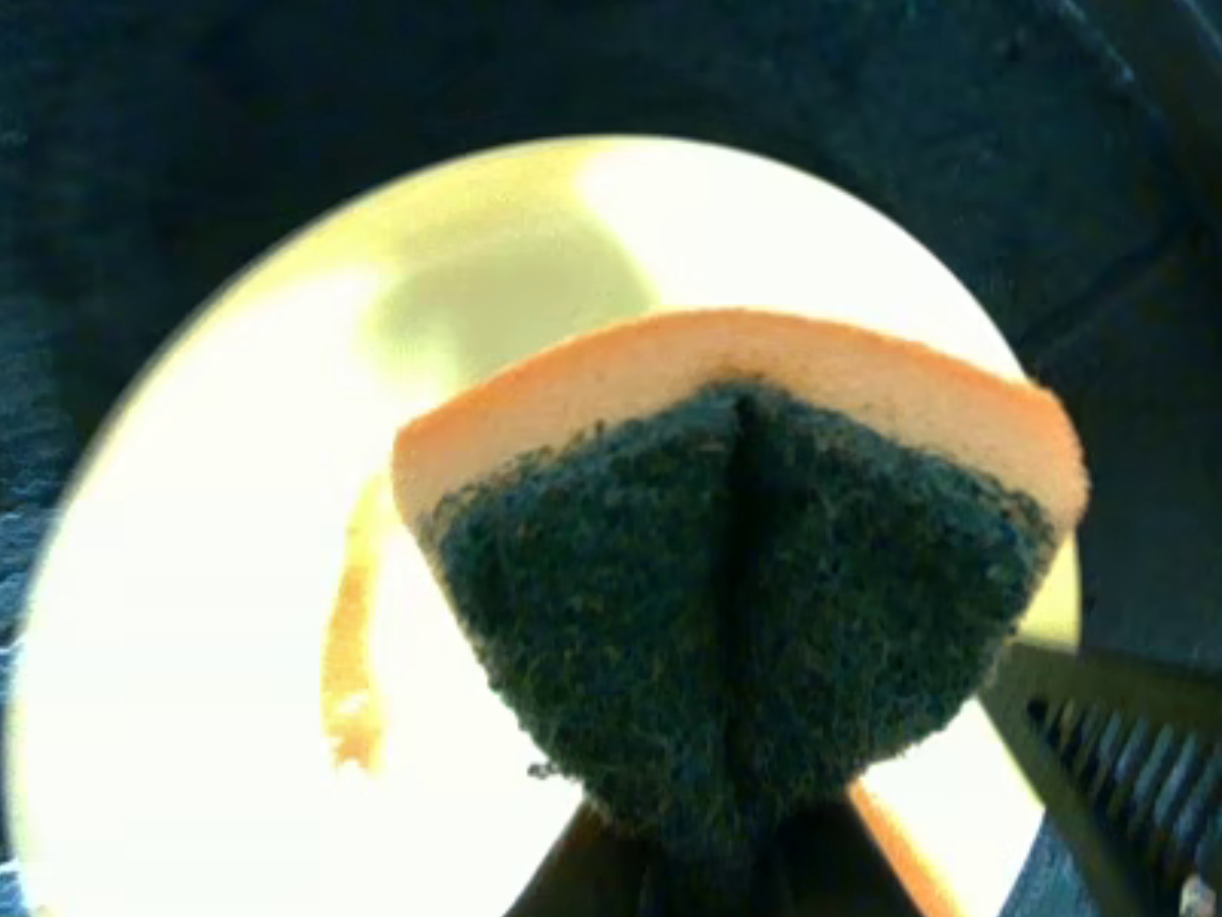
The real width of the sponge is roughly 1.5 in.
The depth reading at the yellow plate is 6.0 in.
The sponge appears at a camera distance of 2.7 in.
